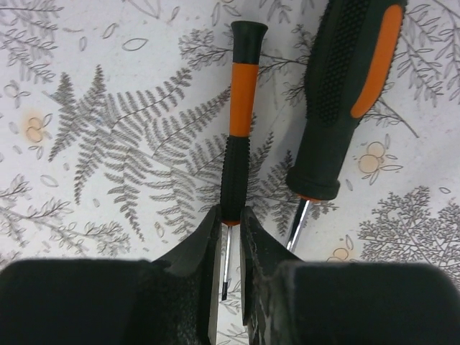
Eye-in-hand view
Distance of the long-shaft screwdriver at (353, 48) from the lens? Approx. 10.0 cm.
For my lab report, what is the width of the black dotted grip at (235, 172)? Approx. 1.2 cm.
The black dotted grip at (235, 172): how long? Approx. 3.8 cm.
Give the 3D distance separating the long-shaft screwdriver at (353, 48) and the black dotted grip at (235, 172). Approx. 7.0 cm.
